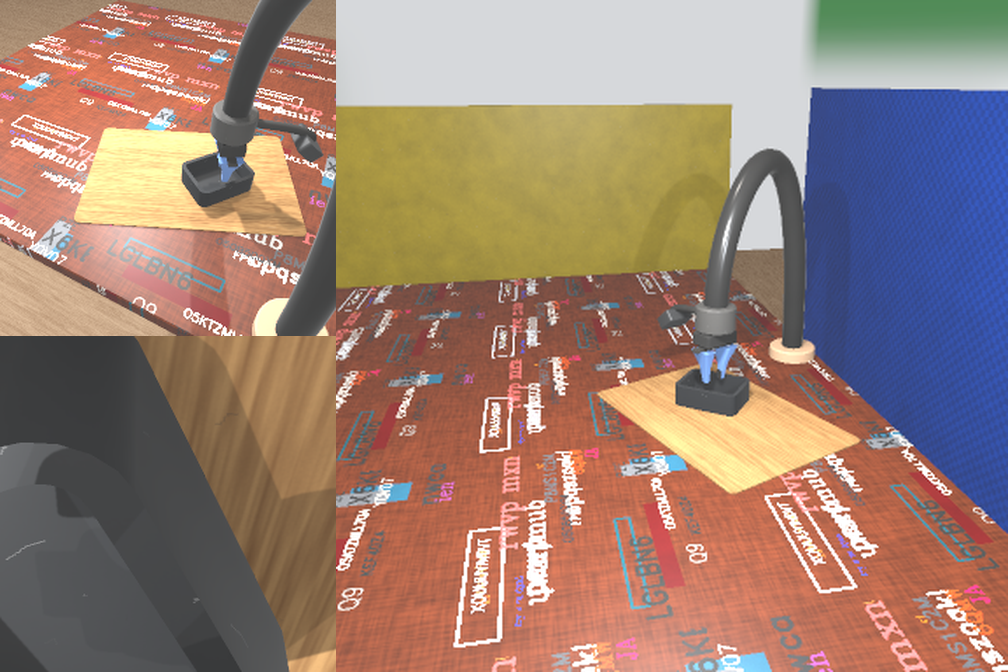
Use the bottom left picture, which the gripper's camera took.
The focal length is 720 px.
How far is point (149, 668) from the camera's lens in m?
0.176

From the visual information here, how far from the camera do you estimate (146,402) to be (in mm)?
110

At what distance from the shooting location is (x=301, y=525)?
0.483ft

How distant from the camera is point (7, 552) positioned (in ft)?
0.482

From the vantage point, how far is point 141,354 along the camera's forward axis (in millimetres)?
116

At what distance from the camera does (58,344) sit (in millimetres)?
101
